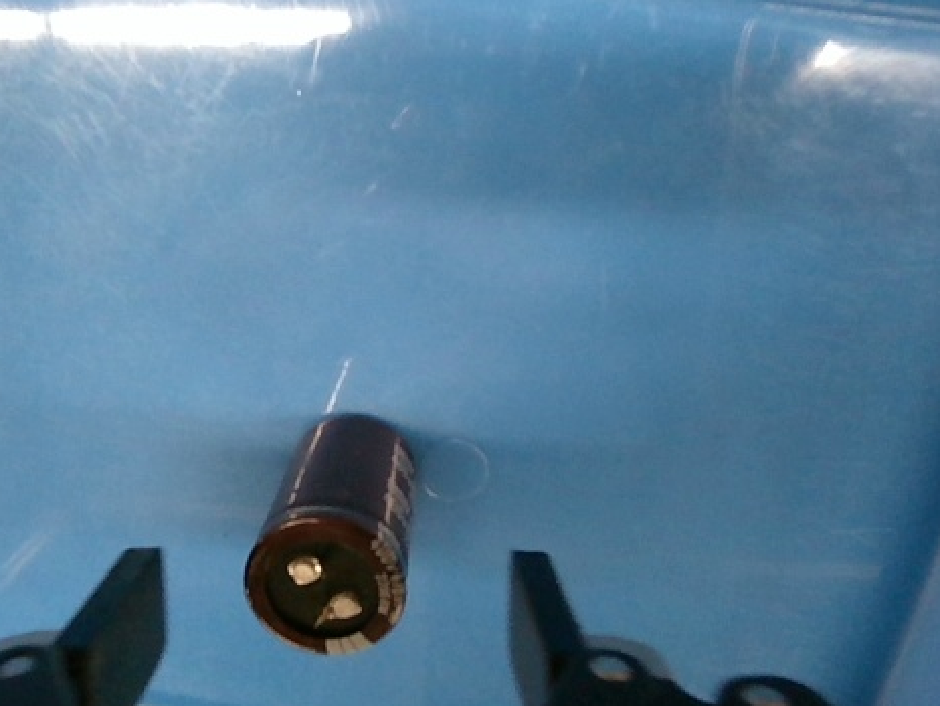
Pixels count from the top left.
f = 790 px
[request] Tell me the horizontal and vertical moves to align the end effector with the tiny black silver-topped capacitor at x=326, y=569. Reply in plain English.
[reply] To aim the arm at the tiny black silver-topped capacitor at x=326, y=569, jog it 0.000 meters left and 0.017 meters up.
